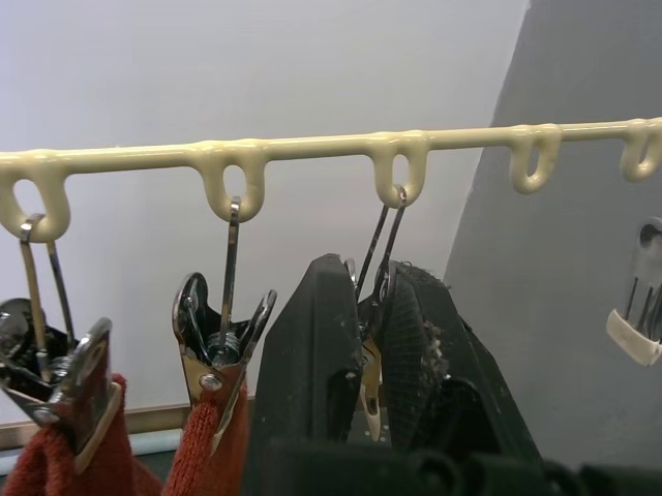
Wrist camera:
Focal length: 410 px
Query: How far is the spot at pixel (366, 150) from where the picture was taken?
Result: 0.121 m.
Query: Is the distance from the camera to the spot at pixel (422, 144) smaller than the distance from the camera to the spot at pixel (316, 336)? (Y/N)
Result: N.
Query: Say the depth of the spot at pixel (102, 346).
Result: It's roughly 0.146 m from the lens.
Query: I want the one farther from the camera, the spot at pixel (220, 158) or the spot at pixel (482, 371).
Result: The spot at pixel (220, 158) is further away.
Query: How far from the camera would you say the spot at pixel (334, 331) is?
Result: I'd estimate 0.069 m.
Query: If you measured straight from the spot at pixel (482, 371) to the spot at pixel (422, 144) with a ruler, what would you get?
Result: About 0.078 m.
